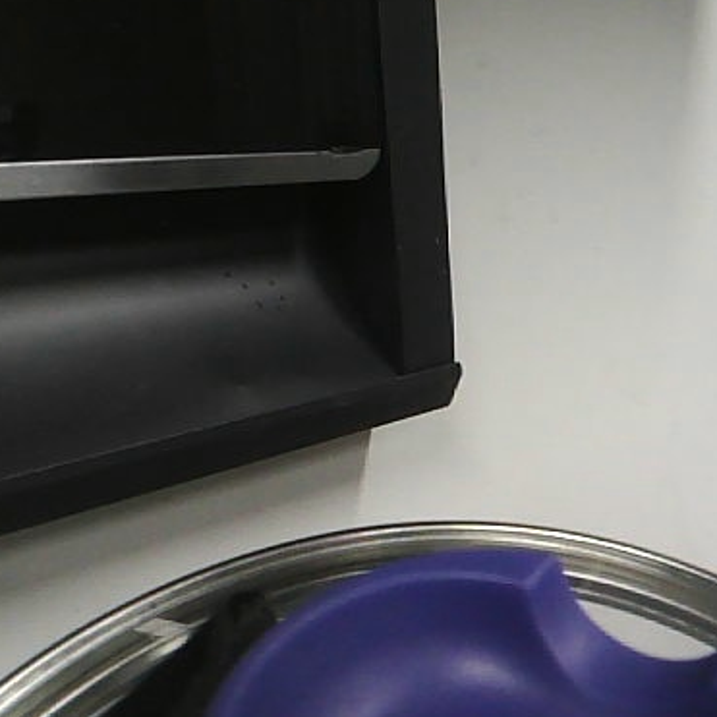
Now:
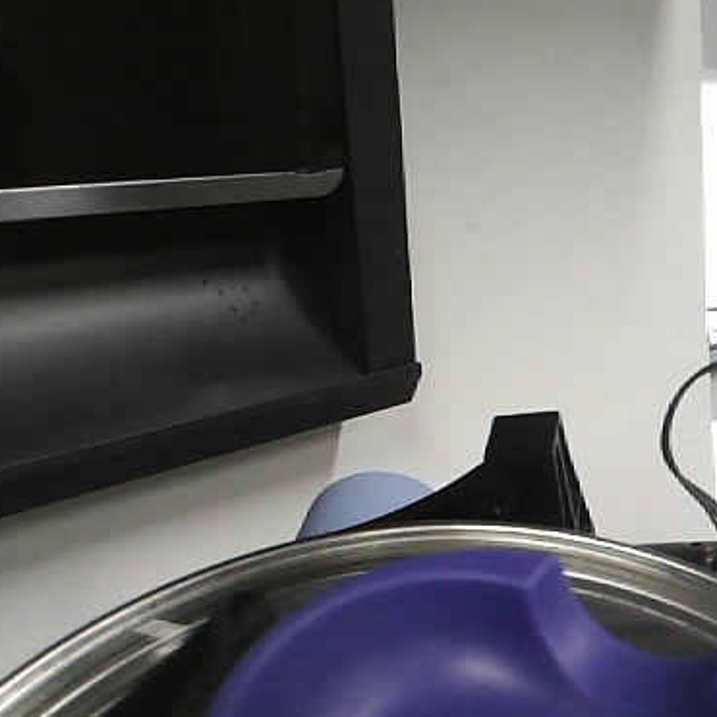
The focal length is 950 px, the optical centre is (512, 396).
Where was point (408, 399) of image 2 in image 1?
[446, 403]
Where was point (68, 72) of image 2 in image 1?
[79, 37]
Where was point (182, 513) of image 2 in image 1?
[200, 529]
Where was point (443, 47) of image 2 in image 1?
[478, 25]
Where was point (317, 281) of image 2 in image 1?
[349, 273]
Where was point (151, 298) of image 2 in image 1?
[169, 291]
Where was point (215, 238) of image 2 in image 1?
[238, 227]
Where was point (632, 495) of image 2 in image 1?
[672, 508]
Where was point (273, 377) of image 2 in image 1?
[302, 379]
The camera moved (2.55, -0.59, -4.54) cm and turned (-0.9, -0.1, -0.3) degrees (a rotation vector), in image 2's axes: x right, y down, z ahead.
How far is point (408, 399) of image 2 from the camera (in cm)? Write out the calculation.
In image 1: (446, 403)
Lens distortion: small
Corrected for the turn = (446, 403) rotated by (0.9, 0.1, 0.3) degrees = (448, 388)
Disparity in x = 448 - 408 = 40 px
Pixels from centre = 448 - 512 = -64 px
Depth = (focal length · move right - pixels from centre · move ahead) / disparity = (950 · 2.55 - (-64) · (-4.54)) / 40 = (2422.5 - 290.56) / 40 = 2131.94 / 40 = 53.3 cm
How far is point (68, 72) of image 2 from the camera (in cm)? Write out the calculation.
In image 1: (79, 37)
Lens distortion: small
Corrected for the turn = (79, 37) rotated by (0.9, 0.1, 0.3) degrees = (80, 18)
Disparity in y = 18 - 72 = -54 px
Pixels from centre = 18 - 396 = -378 px
Depth = (focal length · move down - pixels from centre · move ahead) / disparity = (950 · (-0.59) - (-378) · (-4.54)) / (-54) = (-560.5 - 1716.12) / (-54) = -2276.62 / (-54) = 42.2 cm
